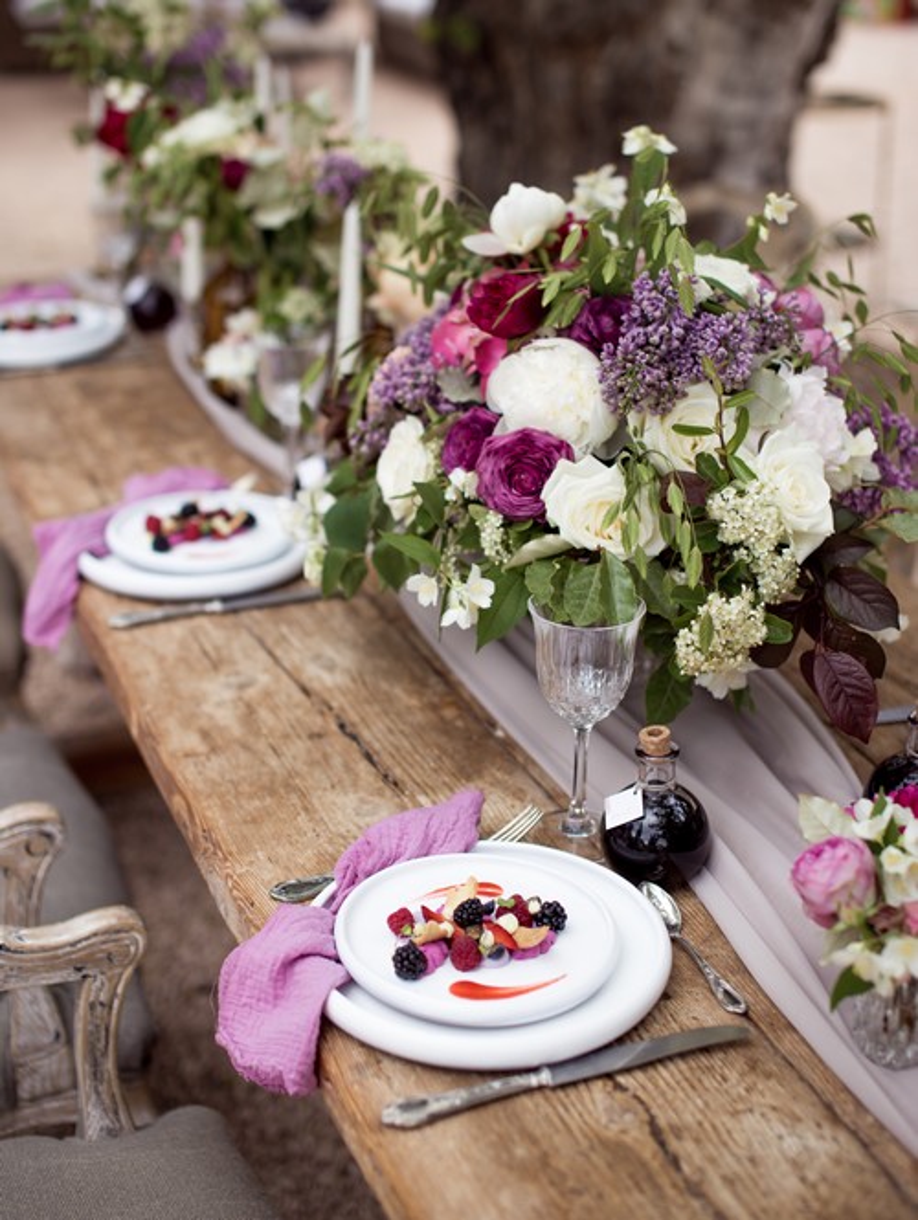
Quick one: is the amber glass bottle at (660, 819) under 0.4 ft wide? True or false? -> true
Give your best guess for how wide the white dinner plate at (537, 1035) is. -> About 0.7 ft.
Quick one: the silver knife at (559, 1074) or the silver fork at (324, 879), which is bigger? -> It's the silver knife.
